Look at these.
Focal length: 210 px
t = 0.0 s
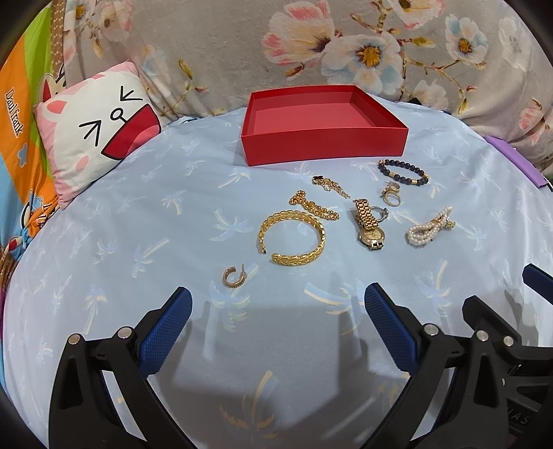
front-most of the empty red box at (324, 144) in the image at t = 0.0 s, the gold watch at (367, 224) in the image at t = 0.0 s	the gold watch
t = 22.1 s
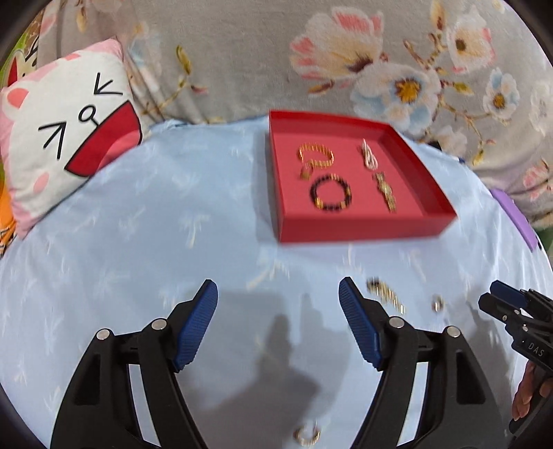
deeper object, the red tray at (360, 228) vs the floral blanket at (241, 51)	the floral blanket
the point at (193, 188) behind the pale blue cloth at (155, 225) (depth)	4.7cm
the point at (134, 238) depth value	20.6cm
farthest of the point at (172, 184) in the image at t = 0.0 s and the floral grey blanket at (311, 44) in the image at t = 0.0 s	the floral grey blanket at (311, 44) in the image at t = 0.0 s
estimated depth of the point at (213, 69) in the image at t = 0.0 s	43.2cm
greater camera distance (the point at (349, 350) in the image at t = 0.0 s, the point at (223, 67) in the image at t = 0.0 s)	the point at (223, 67) in the image at t = 0.0 s
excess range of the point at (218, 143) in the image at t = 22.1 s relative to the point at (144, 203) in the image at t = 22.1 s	9.3cm
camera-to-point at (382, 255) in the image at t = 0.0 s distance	16.0cm
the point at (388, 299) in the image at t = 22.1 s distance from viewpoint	18.0cm
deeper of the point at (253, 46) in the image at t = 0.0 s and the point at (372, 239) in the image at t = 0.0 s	the point at (253, 46) in the image at t = 0.0 s
